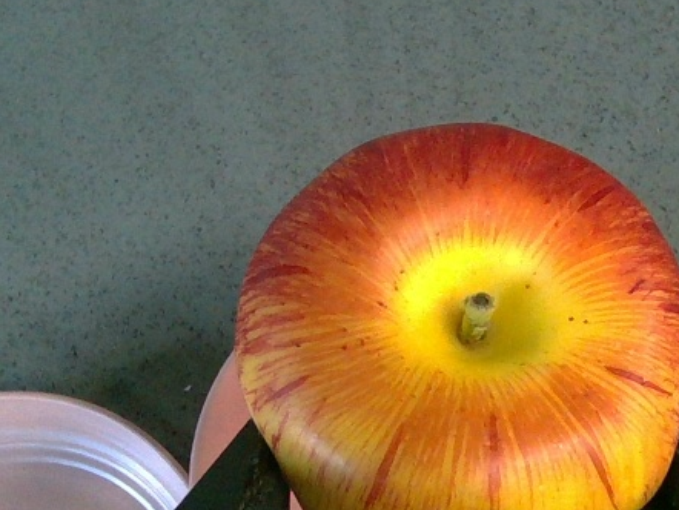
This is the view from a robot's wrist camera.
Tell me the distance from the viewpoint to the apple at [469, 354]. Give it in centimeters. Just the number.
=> 8.2
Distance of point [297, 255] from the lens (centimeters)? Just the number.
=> 8.8
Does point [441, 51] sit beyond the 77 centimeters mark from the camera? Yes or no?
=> No
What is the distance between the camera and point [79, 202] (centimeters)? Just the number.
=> 32.1
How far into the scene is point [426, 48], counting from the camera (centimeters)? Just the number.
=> 35.1
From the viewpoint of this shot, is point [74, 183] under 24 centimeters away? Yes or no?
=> No
